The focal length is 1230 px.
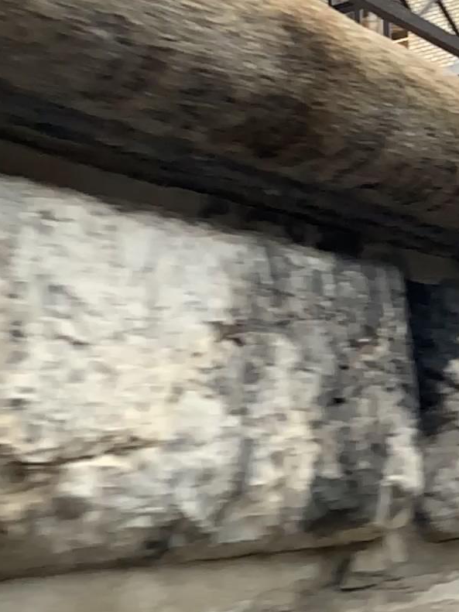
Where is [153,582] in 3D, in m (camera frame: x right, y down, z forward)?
(-0.07, 0.26, 1.24)

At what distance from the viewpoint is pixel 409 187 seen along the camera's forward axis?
1477 mm

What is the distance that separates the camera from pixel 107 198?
4.09 ft

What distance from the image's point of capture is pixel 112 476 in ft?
3.68

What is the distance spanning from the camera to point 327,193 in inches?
57.5

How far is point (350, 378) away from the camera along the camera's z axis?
144cm

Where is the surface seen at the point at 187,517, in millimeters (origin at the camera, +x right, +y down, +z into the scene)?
(-37, 197, 1214)

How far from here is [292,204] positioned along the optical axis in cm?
149

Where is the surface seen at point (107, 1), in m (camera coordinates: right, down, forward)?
(-0.10, -0.25, 1.00)

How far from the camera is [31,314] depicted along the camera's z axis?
1.06 metres

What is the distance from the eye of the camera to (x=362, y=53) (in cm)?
128

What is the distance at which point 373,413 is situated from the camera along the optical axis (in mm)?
1468
